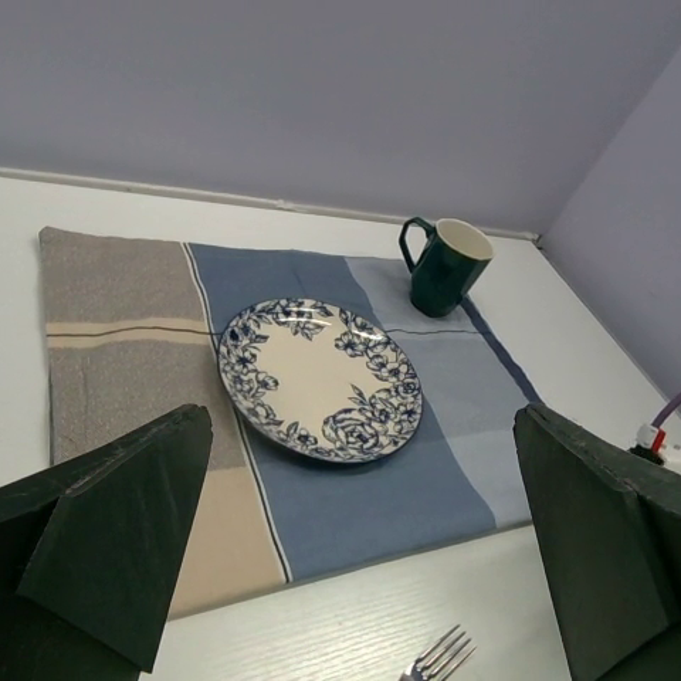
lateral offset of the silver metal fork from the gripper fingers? 2.3 inches right
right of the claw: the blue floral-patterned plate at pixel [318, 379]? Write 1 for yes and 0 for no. 0
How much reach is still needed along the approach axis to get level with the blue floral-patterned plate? 10.0 inches
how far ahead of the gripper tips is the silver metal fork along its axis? 0.5 inches
